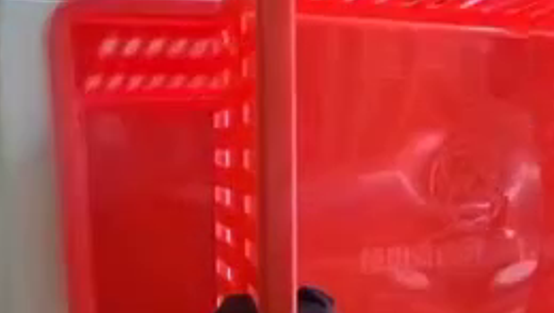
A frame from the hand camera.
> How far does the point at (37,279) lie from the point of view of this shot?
26.6 cm
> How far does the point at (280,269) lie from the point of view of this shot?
8.8 cm
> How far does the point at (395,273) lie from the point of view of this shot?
20.2 cm
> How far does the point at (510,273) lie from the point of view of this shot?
21.9 cm
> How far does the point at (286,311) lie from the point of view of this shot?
8.8 cm
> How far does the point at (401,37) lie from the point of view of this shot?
20.1 cm
